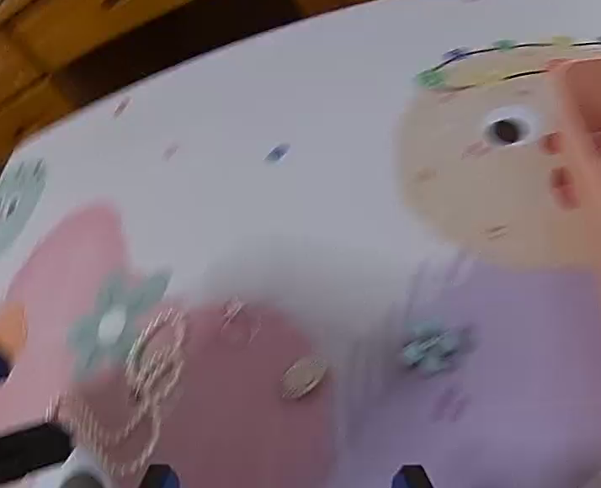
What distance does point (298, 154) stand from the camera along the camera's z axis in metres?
0.29

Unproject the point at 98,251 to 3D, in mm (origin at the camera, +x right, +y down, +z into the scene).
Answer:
(-131, 1, 319)

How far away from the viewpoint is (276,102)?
0.33 meters

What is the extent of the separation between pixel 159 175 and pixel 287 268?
5.41 inches

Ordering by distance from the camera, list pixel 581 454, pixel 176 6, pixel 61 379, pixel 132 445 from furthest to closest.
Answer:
pixel 176 6
pixel 61 379
pixel 132 445
pixel 581 454

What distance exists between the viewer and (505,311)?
7.53 inches

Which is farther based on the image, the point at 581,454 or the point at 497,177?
the point at 497,177

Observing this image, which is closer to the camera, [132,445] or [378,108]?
[132,445]

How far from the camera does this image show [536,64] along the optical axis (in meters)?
0.26

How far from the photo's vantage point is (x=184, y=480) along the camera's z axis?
0.20 metres

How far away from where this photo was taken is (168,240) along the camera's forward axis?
0.29m

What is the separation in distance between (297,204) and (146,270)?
0.313 feet

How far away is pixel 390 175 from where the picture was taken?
0.832 feet

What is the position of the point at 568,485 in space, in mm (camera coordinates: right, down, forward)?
(94, 79, 146)

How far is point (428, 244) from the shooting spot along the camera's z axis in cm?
22.3

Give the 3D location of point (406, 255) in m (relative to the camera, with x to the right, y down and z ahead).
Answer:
(0.046, 0.004, 0.224)

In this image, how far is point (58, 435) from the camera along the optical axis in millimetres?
163

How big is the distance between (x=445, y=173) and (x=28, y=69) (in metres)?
0.93

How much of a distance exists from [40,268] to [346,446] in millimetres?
266

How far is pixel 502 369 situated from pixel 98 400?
0.20 m

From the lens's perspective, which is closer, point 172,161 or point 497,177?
point 497,177

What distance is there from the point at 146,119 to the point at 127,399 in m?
0.23

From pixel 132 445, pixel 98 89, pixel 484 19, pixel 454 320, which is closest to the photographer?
pixel 454 320
